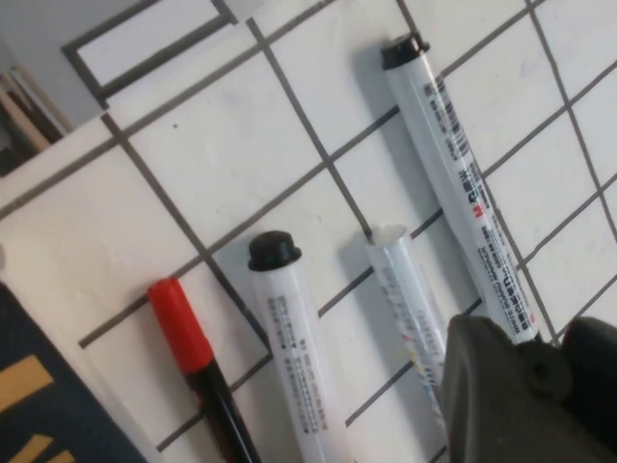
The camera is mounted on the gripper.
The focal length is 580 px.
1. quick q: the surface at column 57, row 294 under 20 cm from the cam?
yes
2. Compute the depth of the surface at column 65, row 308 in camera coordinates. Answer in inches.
~5.7 in
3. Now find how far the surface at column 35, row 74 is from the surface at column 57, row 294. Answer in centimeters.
~5.2 cm
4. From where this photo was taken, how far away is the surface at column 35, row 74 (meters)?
~0.132 m
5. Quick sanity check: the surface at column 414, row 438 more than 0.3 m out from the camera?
no
